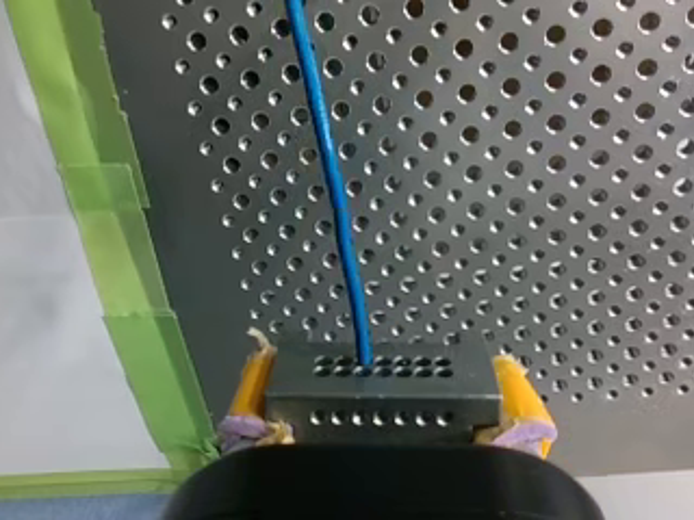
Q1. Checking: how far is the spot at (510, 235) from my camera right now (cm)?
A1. 33.8 cm

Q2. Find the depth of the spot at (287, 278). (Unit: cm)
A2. 36.5 cm

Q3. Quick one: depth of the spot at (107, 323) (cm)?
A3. 39.3 cm

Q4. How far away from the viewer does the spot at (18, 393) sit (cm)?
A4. 43.3 cm

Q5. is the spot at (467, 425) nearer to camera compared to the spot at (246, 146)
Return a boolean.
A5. true

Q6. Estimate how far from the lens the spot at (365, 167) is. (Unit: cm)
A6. 32.9 cm

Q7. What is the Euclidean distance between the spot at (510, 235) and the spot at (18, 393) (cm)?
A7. 32.9 cm

